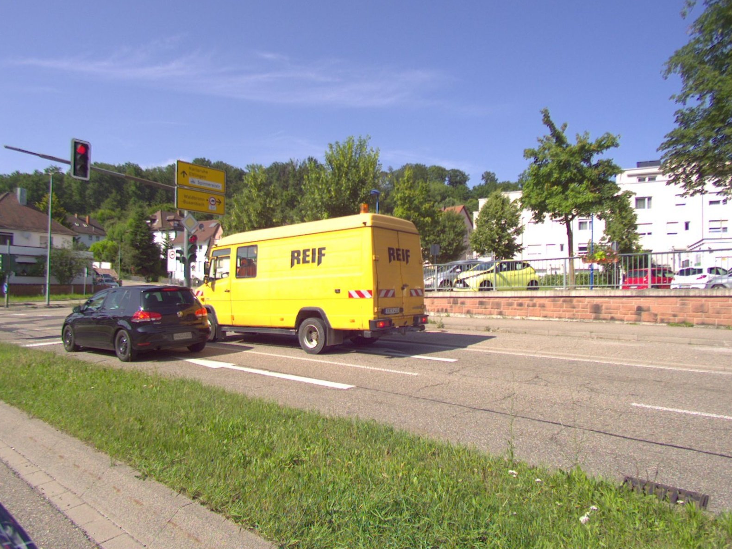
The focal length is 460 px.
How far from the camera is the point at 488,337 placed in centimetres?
1168

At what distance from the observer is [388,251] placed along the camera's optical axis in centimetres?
911

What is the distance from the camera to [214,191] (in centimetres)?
1979

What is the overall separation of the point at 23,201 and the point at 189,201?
50.1m

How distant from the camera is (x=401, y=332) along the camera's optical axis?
939cm

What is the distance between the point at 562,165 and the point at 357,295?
1088 centimetres

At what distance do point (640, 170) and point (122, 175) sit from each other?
53923mm

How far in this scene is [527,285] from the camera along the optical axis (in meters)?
18.8

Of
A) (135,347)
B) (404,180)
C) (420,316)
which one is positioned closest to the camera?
(135,347)

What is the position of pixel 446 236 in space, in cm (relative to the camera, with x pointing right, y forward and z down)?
(878, 5075, -403)

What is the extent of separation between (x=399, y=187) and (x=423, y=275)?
1669 centimetres

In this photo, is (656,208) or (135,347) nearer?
(135,347)

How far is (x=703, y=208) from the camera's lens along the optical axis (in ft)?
155

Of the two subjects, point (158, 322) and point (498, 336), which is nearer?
point (158, 322)

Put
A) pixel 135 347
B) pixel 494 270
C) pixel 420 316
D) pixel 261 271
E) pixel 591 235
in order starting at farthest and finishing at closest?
pixel 591 235
pixel 494 270
pixel 261 271
pixel 420 316
pixel 135 347

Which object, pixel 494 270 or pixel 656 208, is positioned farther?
pixel 656 208

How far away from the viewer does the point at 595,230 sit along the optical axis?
175ft

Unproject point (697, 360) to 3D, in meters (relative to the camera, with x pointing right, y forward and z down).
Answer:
(5.67, 8.07, 1.43)

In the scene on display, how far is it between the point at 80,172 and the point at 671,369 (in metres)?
17.7

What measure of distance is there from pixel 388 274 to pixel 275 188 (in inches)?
1003

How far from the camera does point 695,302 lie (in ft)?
41.3

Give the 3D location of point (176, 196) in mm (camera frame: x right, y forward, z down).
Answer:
(-7654, 18443, -3091)

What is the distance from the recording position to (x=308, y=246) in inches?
382
